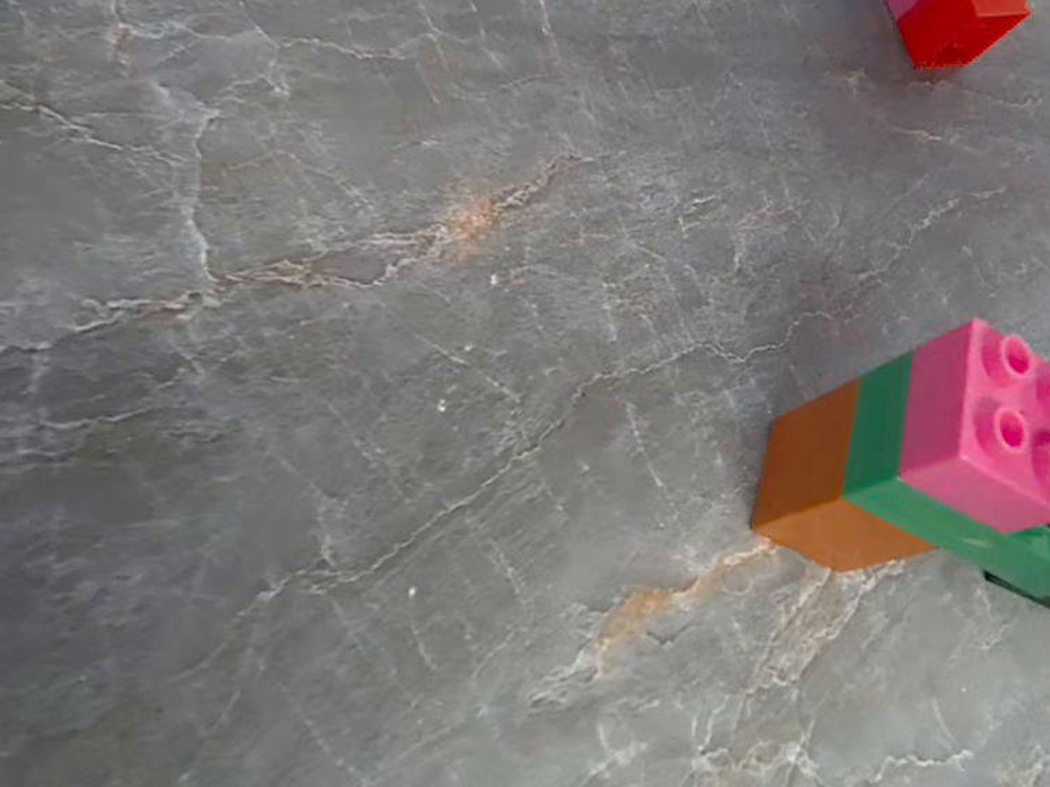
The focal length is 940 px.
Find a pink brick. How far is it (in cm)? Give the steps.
Position in the image: (993, 408)
Opposite edges: (959, 509), (1030, 351)
Size in pixels = √((1030 - 959)² + (509 - 351)²) = 173 px
Physical size ≈ 3.7 cm
Distance = focal length × physical size / size in pixels = 940 × 3.7 / 173 = 20.1 cm
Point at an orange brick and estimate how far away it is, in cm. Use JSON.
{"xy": [807, 518], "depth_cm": 23.7}
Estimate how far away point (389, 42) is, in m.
0.243
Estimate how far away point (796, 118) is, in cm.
30.9
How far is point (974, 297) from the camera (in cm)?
32.4
